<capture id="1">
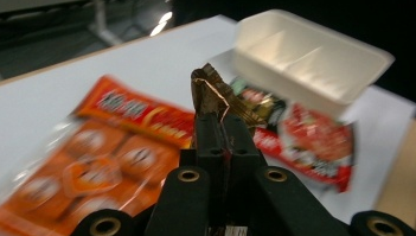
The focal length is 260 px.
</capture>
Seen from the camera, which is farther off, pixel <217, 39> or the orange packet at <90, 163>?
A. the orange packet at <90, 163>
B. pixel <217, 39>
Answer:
B
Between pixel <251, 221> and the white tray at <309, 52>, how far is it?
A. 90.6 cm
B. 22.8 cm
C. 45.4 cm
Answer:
C
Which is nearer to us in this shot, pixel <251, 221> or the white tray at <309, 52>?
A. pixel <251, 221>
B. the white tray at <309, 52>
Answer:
A
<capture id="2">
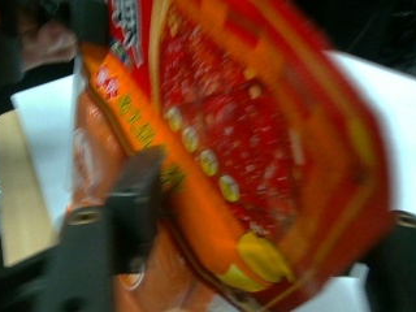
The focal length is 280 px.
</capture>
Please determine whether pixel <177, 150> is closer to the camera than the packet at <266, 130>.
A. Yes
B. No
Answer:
B
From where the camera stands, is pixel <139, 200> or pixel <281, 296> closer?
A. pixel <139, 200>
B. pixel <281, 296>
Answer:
A
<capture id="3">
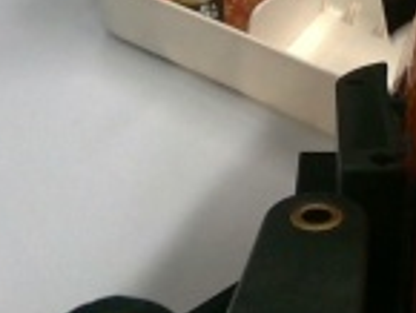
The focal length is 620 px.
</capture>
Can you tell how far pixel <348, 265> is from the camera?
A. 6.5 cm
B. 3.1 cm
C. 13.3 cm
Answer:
A
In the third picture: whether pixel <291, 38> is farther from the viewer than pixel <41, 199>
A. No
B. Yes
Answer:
B
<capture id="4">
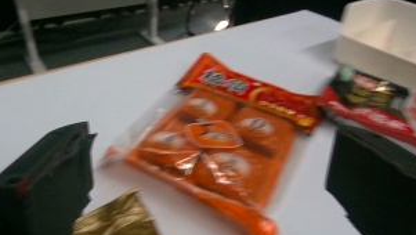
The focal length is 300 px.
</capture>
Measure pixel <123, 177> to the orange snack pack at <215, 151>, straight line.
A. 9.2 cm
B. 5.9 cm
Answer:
A
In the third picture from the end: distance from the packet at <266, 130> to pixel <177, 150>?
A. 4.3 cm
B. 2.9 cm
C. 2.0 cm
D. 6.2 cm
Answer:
A
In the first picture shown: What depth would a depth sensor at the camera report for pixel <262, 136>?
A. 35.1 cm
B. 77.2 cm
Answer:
A
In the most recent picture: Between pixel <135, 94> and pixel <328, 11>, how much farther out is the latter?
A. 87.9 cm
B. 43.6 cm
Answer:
A
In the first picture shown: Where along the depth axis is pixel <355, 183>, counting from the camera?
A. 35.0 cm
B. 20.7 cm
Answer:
A
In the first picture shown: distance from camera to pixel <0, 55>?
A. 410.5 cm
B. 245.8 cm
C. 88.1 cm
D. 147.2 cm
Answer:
D
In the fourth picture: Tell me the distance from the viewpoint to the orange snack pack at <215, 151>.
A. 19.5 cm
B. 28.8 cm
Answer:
B
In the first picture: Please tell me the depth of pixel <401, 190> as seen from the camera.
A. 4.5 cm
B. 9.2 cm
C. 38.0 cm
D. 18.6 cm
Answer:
C
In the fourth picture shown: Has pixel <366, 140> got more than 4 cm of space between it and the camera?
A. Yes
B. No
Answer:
A
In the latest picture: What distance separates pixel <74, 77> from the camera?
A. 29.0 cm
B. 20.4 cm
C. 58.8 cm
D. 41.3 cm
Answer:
D
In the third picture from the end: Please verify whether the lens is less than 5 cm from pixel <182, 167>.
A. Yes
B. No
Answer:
B
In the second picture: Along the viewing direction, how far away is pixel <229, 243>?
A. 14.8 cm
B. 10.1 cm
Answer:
B
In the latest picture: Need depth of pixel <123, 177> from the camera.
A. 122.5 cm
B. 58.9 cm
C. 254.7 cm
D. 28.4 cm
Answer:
D
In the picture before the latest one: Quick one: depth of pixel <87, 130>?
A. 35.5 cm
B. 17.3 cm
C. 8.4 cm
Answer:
A
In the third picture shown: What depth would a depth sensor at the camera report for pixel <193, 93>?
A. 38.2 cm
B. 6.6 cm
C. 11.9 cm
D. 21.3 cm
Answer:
A
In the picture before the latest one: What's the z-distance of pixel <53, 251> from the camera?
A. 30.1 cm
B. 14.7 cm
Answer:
A
